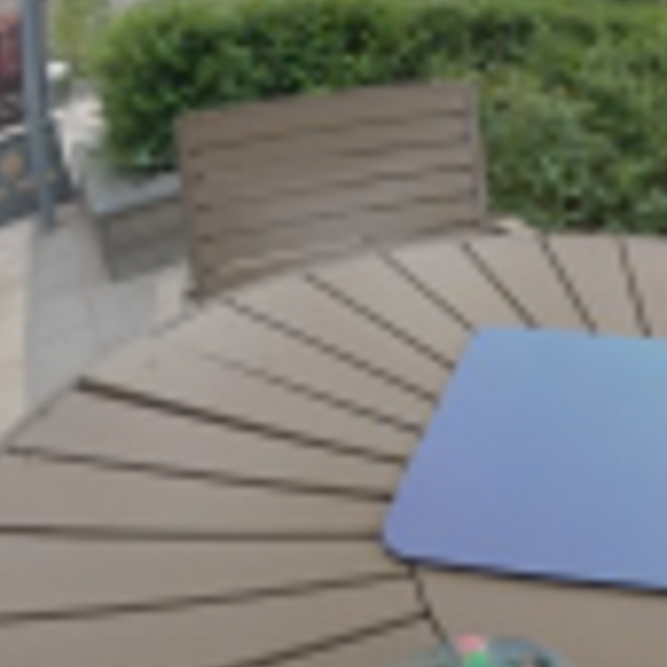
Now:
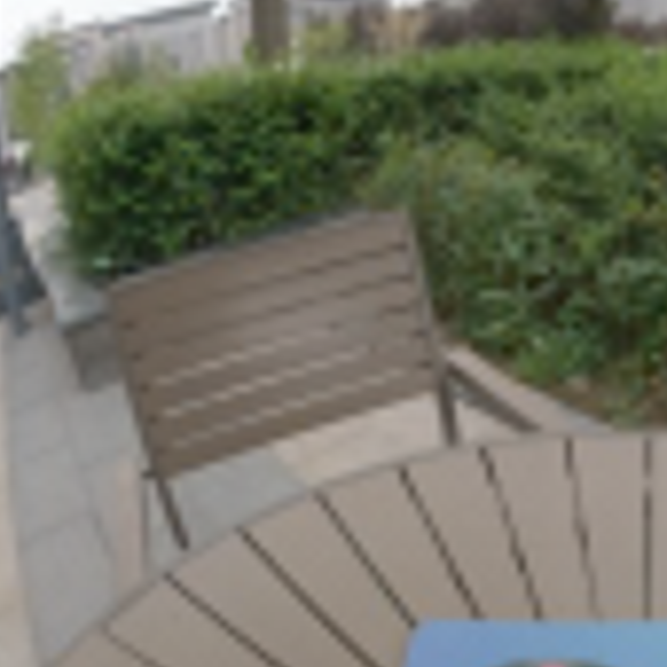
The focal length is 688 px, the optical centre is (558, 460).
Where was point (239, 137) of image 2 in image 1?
[290, 50]
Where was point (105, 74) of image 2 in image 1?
out of view
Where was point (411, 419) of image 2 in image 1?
hidden
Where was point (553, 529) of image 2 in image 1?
[604, 288]
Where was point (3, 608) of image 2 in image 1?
hidden
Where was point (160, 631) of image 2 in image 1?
[210, 332]
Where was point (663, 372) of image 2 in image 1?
out of view
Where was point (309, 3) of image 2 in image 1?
out of view
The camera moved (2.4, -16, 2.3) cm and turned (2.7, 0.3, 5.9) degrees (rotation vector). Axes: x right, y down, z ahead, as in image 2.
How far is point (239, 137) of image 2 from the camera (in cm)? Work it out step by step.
In image 1: (290, 50)
Lens distortion: too large to triangulate
Depth ≈ 268.0 cm
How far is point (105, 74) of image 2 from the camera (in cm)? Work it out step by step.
In image 1: out of view, so can't triangulate
Depth ≈ 348.8 cm
